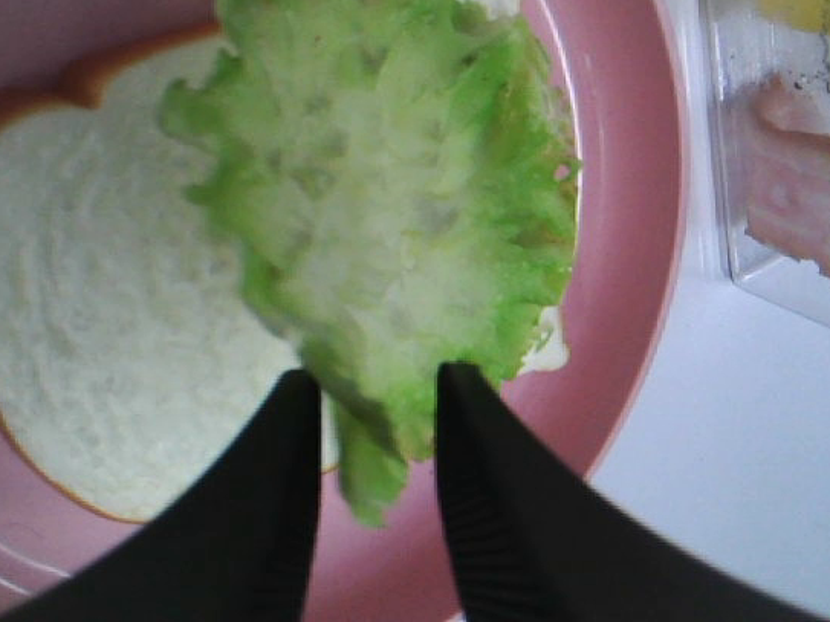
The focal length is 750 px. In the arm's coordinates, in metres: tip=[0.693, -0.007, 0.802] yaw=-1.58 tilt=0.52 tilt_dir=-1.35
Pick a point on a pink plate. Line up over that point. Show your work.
Pink plate: at (636, 194)
Where the gripper would land: (267, 325)
Gap right in the picture ≈ 0.107 m
Gap up in the picture ≈ 0.019 m
Picture right, in the arm's axes = (cos(yaw), sin(yaw)) = (cos(-1.58), sin(-1.58)) = (-0.009, -1.000)
Picture up, in the arm's axes = (-sin(yaw), cos(yaw)) = (1.000, -0.009)
Move = gap right * picture right + gap up * picture up = 0.107 * (-0.009, -1.000) + 0.019 * (1.000, -0.009) = (0.018, -0.107) m
Goal = tip + move = (0.693, -0.007) + (0.018, -0.107) = (0.711, -0.114) m
Distance to move = sqrt(0.018^2 + (-0.107)^2) = 0.109 m
Lined up before moving (within 0.02 m)? 0.109 >= 0.02, so no
